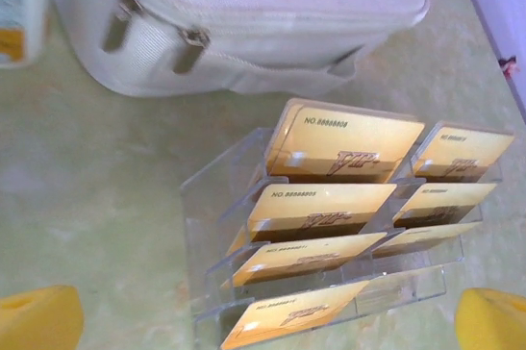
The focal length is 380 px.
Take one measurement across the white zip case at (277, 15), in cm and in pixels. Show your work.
Physical size ~ 25.1 cm
Edges: (60, 15), (425, 15)
Size in pixels = 425 - 60 = 365 px
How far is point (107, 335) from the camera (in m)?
0.195
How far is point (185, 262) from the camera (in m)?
0.228
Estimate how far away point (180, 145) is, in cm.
25.0
